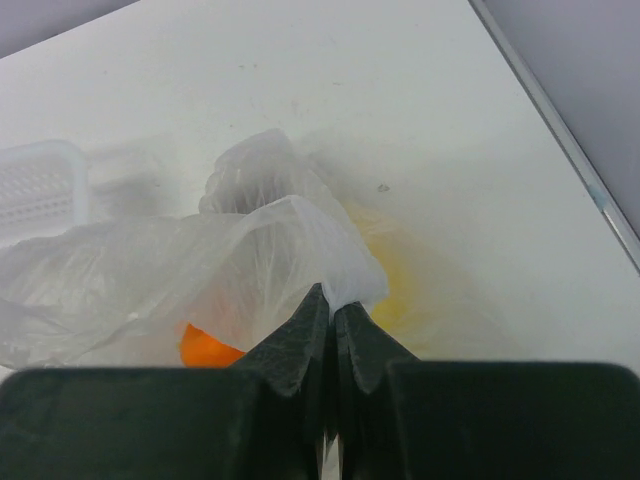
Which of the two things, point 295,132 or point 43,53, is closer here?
point 295,132

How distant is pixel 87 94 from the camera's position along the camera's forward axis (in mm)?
552

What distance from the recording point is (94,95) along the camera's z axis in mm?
550

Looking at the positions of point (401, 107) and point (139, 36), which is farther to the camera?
point (139, 36)

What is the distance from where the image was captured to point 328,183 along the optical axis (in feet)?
1.512

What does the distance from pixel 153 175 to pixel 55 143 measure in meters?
0.112

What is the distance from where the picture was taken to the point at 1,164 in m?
0.411

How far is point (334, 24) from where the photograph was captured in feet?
1.701

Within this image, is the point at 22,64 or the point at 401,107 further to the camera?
the point at 22,64

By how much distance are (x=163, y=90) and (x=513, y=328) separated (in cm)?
47.4

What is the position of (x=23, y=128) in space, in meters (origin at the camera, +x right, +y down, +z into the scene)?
(-0.371, -0.140, 0.554)

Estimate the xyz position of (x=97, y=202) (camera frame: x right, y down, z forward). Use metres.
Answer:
(-0.253, -0.043, 0.502)

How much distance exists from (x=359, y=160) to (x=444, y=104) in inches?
4.38

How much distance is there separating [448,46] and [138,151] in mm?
376

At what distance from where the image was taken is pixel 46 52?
585 mm

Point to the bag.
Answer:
[219, 260]

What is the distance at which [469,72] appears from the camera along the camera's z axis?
46.8cm

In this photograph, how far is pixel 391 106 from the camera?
473 millimetres
